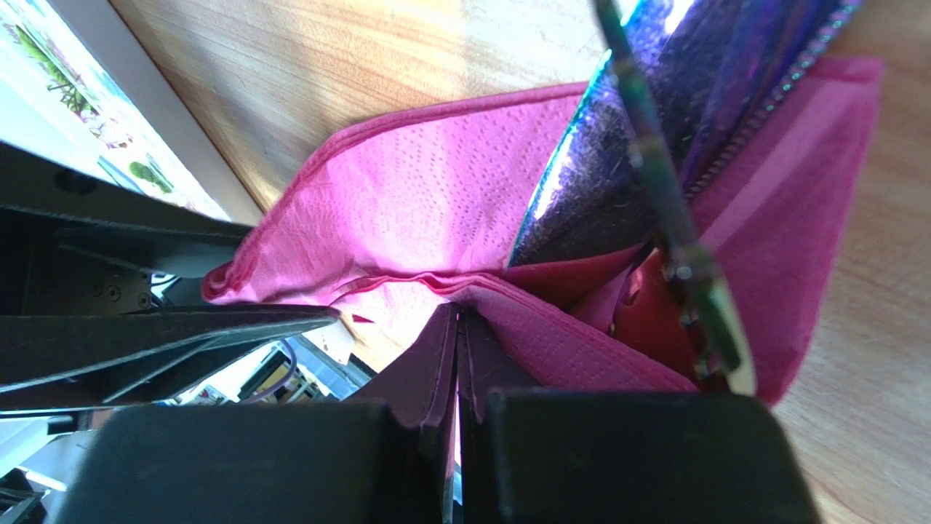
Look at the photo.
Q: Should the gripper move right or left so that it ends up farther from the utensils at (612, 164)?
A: Left.
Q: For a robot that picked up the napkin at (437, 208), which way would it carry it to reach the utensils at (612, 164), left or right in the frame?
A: Right.
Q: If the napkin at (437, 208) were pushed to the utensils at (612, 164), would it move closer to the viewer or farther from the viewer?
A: Closer.
